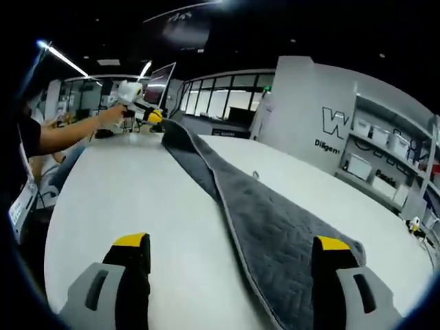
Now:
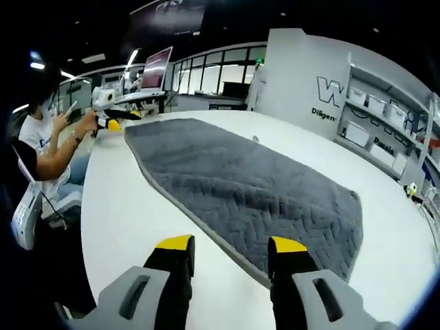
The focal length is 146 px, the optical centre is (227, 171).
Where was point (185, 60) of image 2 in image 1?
[196, 80]
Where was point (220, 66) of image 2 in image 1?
[228, 90]
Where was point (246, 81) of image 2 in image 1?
[252, 108]
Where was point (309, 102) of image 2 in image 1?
[312, 133]
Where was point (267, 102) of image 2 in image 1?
[270, 131]
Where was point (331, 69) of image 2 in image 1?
[336, 99]
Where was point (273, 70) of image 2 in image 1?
[280, 99]
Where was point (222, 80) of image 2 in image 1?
[229, 105]
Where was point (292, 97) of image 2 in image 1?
[296, 128]
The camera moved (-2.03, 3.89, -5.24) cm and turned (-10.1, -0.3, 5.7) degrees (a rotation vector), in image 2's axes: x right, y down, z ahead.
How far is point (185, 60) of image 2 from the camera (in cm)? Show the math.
In image 1: (196, 80)
Lens distortion: too large to triangulate
Depth by eye ≈ 471.9 cm
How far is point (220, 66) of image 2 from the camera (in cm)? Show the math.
In image 1: (228, 90)
Lens distortion: too large to triangulate
Depth by eye ≈ 379.7 cm
